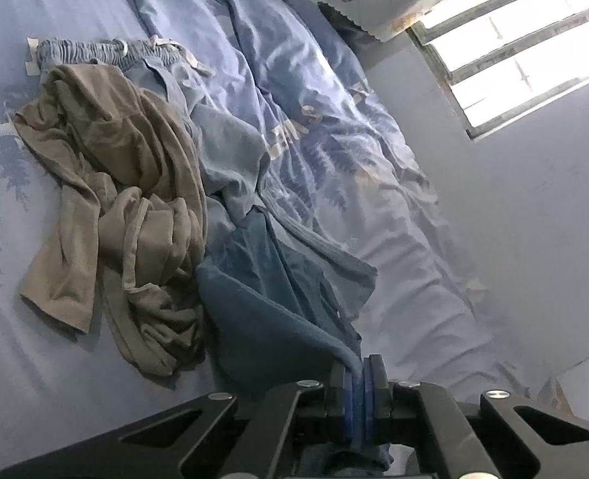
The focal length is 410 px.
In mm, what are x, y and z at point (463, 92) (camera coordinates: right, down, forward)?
(646, -594, 1434)

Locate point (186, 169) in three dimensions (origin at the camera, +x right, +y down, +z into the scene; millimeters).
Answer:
(-132, -85, 479)

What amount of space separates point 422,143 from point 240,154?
92.1 cm

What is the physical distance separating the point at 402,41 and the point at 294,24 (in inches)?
18.62

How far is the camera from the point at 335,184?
1011 mm

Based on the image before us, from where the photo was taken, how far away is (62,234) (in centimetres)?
34.9

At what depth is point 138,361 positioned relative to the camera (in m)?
0.368

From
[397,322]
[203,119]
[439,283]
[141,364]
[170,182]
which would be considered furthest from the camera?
[439,283]

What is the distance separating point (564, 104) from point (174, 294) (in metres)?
1.509

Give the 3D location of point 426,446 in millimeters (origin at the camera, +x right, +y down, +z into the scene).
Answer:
(26, 42, 71)

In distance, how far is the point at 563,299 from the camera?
141.6cm

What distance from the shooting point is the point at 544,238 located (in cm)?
138.5

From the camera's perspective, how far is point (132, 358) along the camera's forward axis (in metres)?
0.367

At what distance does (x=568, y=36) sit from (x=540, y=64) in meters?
0.194

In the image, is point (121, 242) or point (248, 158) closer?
point (121, 242)

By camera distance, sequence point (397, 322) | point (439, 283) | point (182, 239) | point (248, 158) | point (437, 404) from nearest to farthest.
point (437, 404) → point (182, 239) → point (248, 158) → point (397, 322) → point (439, 283)

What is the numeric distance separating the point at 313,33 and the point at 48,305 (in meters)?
1.227

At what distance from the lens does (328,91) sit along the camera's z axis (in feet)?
3.570

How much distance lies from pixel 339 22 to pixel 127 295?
1310 millimetres

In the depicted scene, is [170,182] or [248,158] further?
[248,158]

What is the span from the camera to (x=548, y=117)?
126.8cm

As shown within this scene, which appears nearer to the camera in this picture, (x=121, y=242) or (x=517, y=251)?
(x=121, y=242)

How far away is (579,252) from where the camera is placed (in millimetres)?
1353
